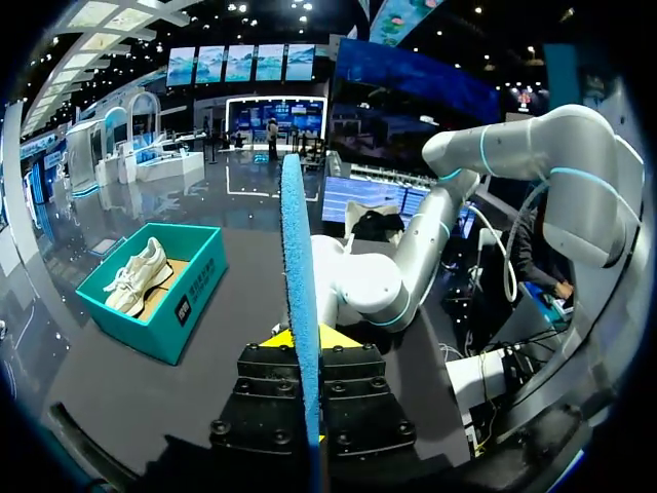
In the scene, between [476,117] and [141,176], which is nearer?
[476,117]

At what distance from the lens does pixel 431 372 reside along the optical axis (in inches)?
15.21

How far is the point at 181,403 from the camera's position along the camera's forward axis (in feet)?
0.881

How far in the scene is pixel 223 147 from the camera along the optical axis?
214.15 inches

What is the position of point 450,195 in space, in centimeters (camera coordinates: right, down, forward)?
(29.3, -11.3, 42.1)

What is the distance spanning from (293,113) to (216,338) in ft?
19.876

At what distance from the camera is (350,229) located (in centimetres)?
169.0

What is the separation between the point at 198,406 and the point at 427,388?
0.465 meters

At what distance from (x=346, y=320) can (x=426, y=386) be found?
0.853ft

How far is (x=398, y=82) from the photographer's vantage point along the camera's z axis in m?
1.552

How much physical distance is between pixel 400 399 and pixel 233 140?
666.4cm

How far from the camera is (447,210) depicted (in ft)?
1.344

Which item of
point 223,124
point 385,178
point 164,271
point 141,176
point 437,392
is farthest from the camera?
point 223,124

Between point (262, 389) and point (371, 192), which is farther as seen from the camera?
point (371, 192)

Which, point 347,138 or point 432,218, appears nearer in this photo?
point 432,218

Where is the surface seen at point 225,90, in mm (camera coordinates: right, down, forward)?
(-2621, -4246, 4418)

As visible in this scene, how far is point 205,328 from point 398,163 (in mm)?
2293

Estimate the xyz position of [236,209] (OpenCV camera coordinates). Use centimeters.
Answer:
(-136.4, -59.5, 330.6)

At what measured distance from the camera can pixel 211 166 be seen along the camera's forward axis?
505.7 cm

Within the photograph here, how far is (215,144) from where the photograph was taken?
5.284 m

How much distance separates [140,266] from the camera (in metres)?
0.424

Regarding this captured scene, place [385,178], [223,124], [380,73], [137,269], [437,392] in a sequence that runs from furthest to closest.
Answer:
1. [223,124]
2. [385,178]
3. [380,73]
4. [137,269]
5. [437,392]

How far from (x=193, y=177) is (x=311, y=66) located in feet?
13.412
